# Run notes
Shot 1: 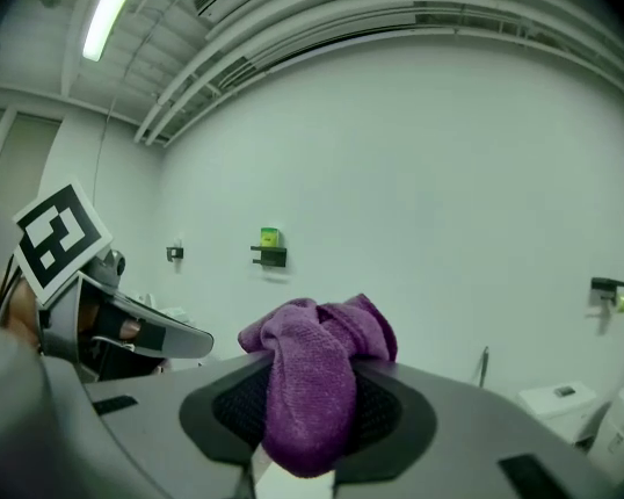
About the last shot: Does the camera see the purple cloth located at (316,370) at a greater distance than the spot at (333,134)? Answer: nope
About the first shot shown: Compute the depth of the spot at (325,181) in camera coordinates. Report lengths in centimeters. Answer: Estimated at 86.0 cm.
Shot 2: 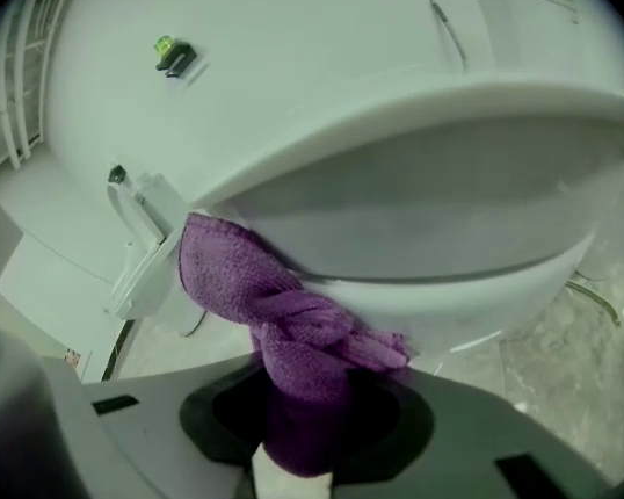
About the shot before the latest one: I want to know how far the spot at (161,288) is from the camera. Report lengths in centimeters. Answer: Somewhere near 161.1 cm.
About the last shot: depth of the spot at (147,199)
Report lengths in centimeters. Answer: Somewhere near 66.4 cm.
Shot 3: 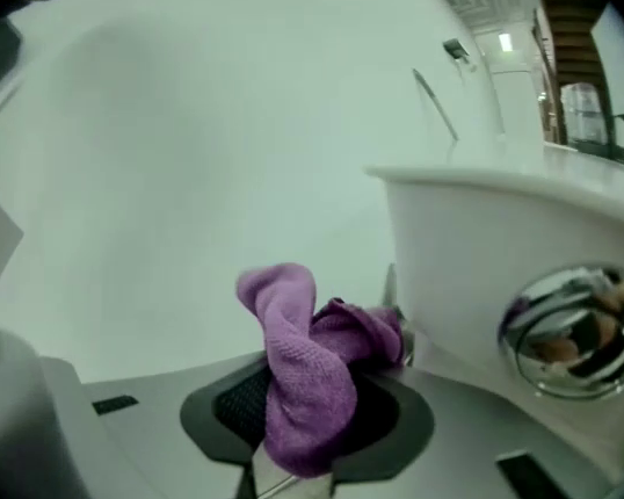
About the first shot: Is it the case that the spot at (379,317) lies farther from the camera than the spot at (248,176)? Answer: nope
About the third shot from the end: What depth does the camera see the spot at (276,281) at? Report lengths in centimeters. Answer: 92.9 cm, roughly.
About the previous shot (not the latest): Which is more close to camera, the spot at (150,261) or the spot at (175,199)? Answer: The closer one is the spot at (150,261).
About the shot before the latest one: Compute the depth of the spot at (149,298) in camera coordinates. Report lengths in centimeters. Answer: Roughly 61.0 cm from the viewpoint.
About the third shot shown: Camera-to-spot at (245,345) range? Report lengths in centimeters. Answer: About 29.1 cm.
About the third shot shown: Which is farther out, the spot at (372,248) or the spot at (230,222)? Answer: the spot at (372,248)
